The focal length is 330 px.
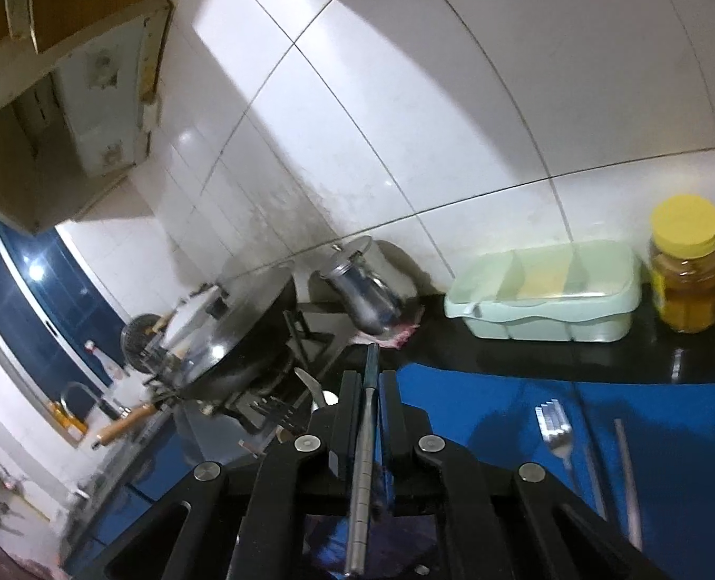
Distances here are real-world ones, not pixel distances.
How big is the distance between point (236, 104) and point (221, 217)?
0.458 metres

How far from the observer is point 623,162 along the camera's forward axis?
21.2cm

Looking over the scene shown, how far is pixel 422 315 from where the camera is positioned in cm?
51.5

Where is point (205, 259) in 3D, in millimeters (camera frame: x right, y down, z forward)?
(-694, -140, 1362)

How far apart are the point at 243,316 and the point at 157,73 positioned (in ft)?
2.137

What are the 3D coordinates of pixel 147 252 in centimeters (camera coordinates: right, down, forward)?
(-112.7, -20.6, 146.7)

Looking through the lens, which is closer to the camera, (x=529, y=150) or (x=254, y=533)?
(x=254, y=533)

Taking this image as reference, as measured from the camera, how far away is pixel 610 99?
18.0 centimetres

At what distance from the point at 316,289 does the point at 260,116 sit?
45.8 cm

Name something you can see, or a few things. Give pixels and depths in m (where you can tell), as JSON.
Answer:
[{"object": "dark pan", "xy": [250, 333], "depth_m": 0.463}, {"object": "yellow lid", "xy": [687, 222]}, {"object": "slim metal chopstick", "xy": [363, 470]}, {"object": "metal fork", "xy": [556, 433], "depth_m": 0.224}, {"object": "pale green lidded box", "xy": [545, 291], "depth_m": 0.285}, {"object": "tilted steel pot", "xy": [366, 291], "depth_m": 0.474}]

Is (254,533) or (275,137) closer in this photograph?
(254,533)

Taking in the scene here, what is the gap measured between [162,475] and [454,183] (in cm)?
131.6

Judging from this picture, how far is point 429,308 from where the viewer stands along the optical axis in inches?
20.52

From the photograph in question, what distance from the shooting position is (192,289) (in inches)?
63.19

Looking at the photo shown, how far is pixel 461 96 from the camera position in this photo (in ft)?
0.912

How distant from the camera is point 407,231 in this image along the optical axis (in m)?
0.478

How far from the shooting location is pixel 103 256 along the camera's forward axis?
133.0cm

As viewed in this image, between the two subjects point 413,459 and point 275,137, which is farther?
point 275,137
